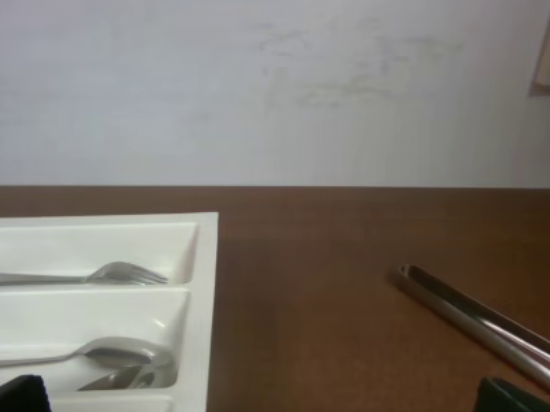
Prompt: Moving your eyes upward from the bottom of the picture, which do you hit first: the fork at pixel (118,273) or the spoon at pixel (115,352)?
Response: The spoon.

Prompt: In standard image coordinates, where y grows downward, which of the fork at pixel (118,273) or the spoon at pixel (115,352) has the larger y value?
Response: The spoon.

